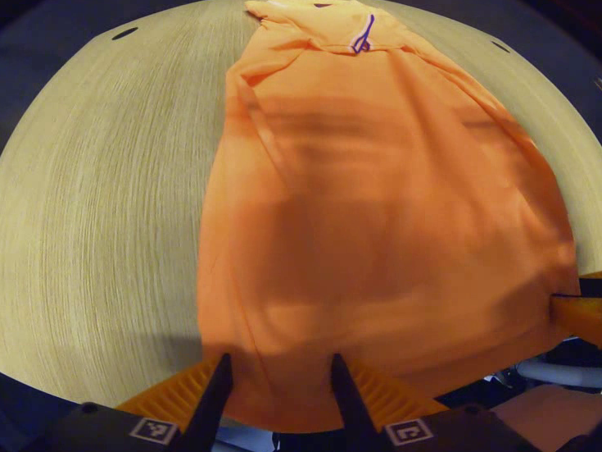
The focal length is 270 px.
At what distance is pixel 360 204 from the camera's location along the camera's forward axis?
16.5 centimetres

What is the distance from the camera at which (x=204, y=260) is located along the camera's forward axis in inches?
5.99

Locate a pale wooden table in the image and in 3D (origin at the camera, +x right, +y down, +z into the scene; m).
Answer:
(84, 222), at (-0.166, -0.009, 0.152)

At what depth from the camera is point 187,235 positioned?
0.516 ft

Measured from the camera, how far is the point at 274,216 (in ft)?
0.51

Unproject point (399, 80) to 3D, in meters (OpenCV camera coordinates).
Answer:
(0.097, -0.162, 0.206)

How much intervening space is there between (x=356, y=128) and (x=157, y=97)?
18.0 cm

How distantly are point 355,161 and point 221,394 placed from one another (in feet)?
0.59

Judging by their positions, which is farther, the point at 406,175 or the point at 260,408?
the point at 406,175

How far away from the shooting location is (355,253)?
0.15m

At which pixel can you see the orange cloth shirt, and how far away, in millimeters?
[379, 222], 162 millimeters

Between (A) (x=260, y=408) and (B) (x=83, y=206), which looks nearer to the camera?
(A) (x=260, y=408)

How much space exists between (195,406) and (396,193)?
0.18 m

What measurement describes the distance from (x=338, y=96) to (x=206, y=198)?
0.457 feet

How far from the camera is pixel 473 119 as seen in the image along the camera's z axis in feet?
0.64

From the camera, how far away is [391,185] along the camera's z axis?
0.17 metres

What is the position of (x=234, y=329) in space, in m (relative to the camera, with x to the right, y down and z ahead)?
(-0.038, 0.068, 0.138)

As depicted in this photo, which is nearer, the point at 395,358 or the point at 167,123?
the point at 395,358

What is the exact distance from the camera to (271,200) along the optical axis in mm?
160
